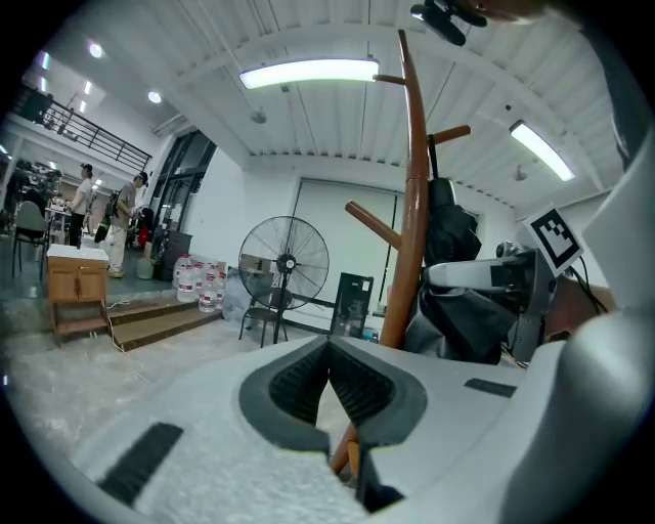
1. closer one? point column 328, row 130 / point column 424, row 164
point column 424, row 164
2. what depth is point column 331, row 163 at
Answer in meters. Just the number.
2.47
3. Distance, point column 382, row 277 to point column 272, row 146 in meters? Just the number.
3.05
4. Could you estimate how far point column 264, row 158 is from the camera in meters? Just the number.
2.62
